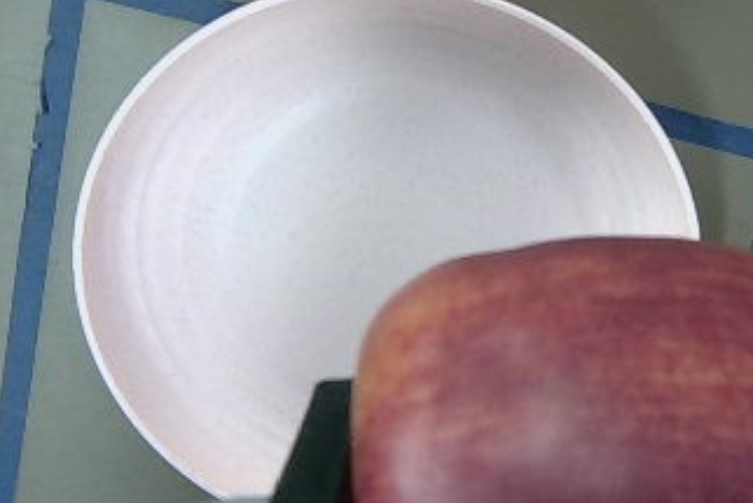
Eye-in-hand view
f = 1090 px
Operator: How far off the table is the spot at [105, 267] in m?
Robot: About 0.022 meters.
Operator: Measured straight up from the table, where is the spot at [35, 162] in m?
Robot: About 0.000 meters.
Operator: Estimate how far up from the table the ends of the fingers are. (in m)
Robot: About 0.205 meters.
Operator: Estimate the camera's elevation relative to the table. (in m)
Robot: About 0.341 meters.
